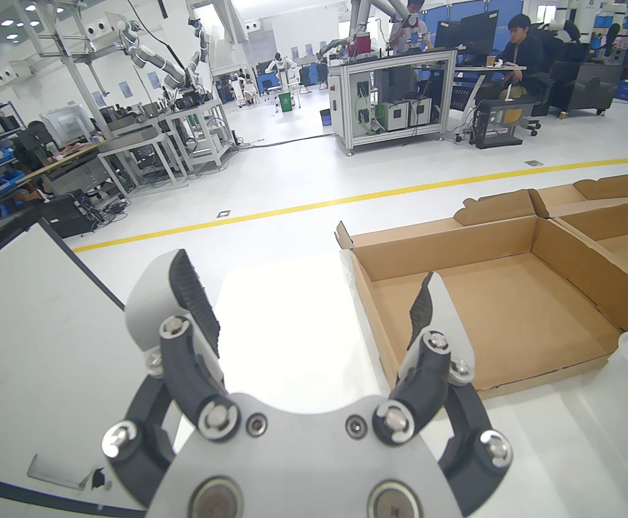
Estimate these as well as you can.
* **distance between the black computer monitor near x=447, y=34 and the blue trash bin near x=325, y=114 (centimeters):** 228
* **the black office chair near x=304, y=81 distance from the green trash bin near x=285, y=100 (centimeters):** 102
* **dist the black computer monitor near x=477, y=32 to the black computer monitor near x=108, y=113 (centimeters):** 510
